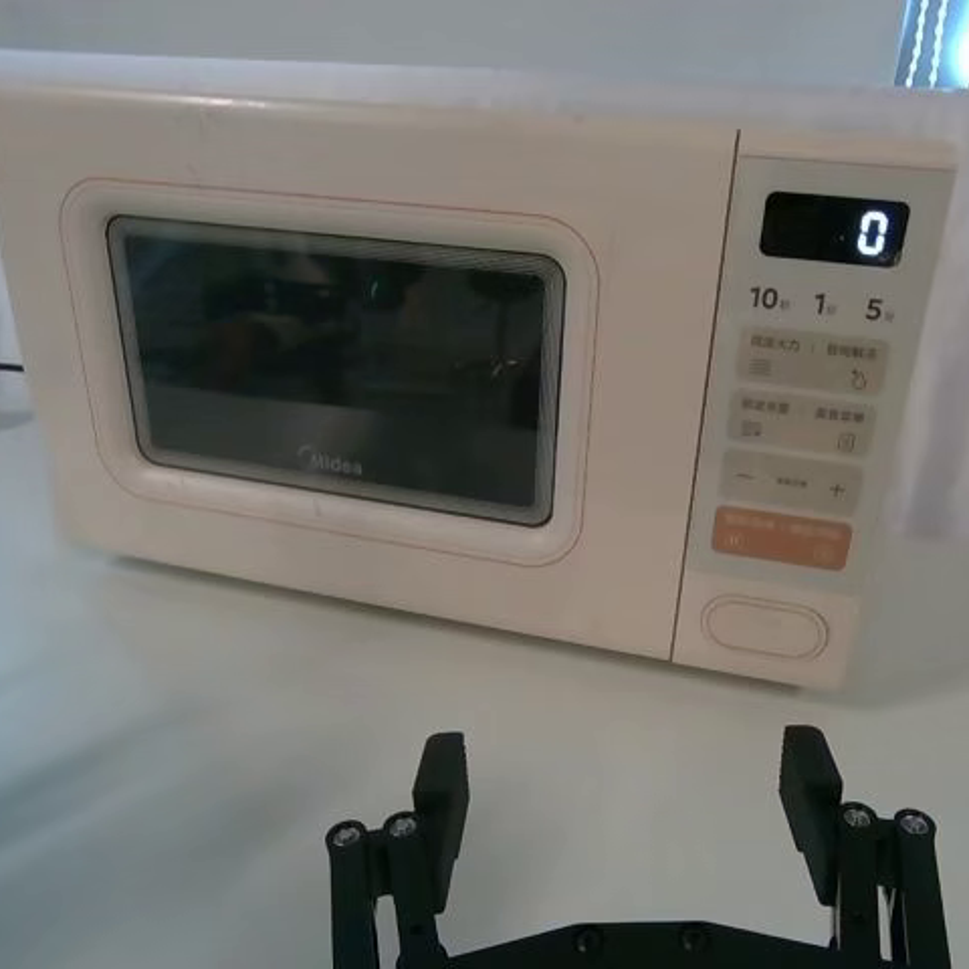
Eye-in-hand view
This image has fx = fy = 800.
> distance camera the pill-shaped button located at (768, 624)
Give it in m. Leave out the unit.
0.362
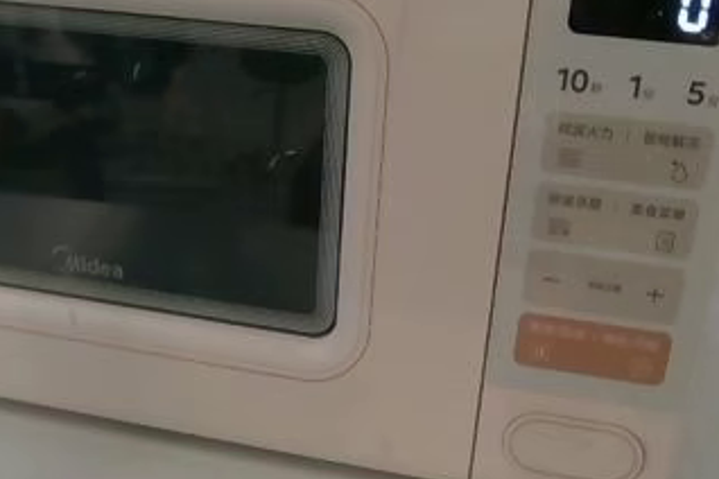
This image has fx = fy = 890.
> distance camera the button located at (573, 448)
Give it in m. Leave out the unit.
0.363
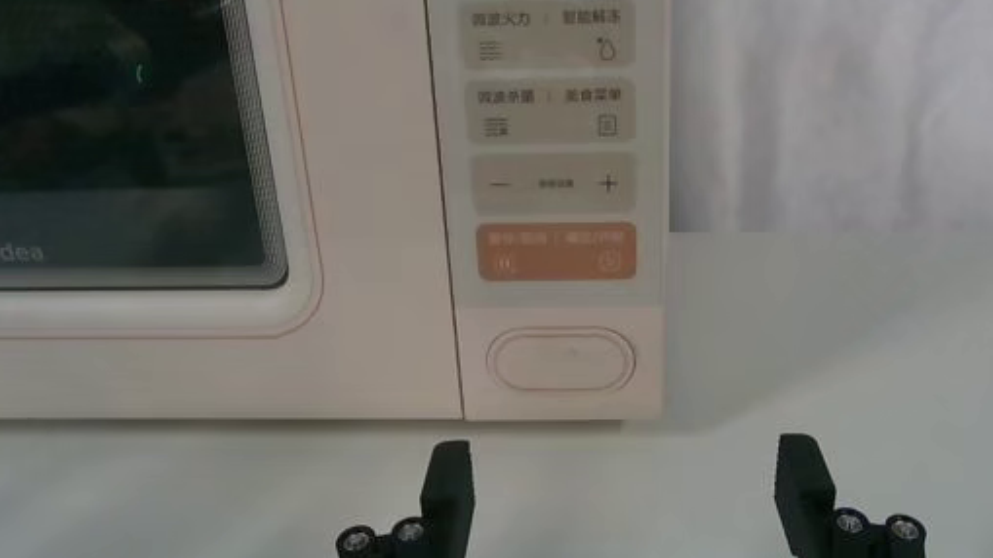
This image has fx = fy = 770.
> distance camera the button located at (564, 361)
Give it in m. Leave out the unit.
0.298
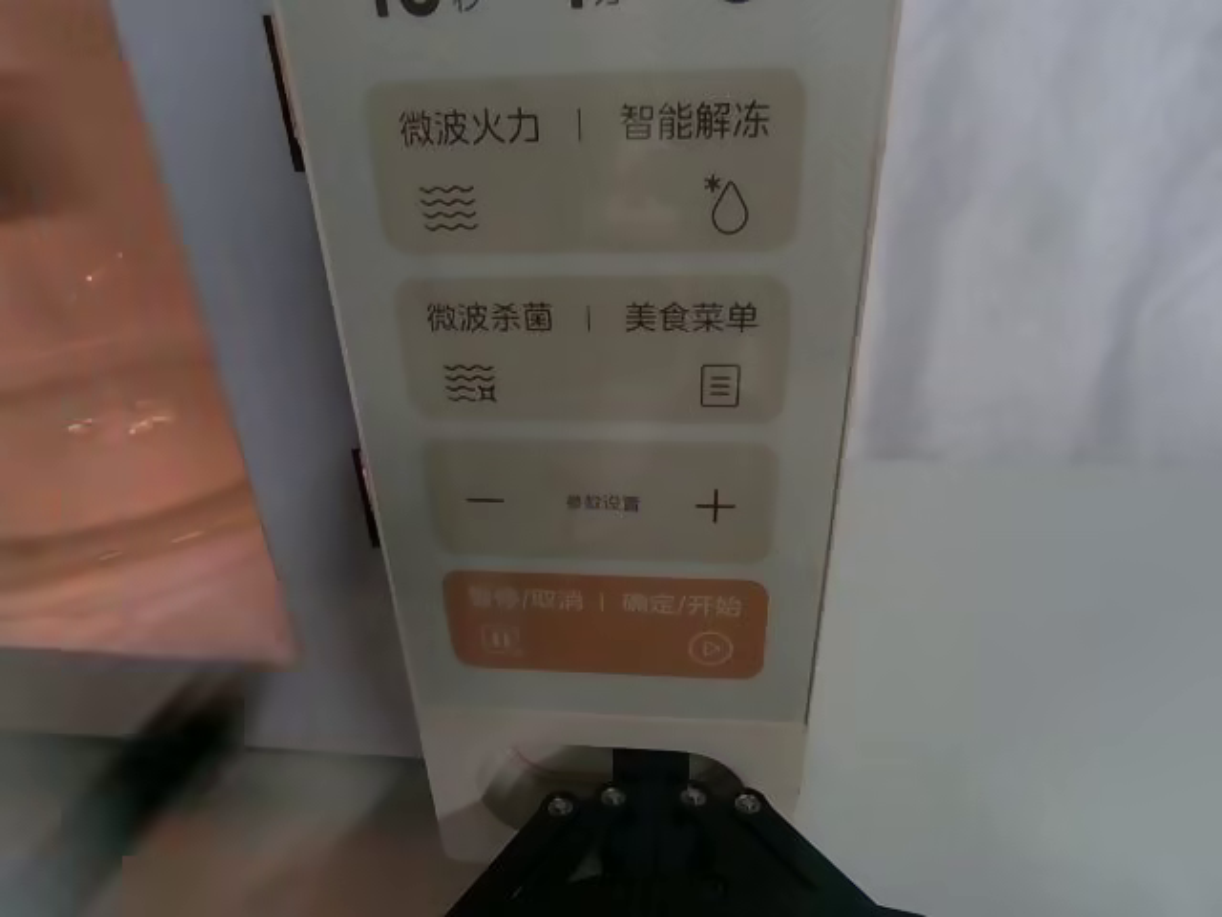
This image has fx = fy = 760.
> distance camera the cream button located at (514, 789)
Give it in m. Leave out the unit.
0.161
